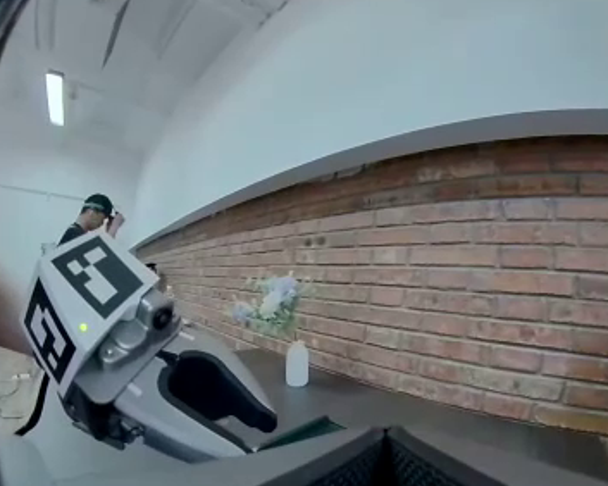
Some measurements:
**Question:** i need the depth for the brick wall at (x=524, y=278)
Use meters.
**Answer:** 0.419 meters

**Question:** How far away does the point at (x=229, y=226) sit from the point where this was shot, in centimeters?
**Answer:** 152.1 centimeters

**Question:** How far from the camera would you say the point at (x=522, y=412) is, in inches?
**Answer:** 13.5 inches

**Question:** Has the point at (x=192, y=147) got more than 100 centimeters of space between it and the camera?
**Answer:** Yes

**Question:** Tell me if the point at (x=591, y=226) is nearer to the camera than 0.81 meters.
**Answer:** Yes

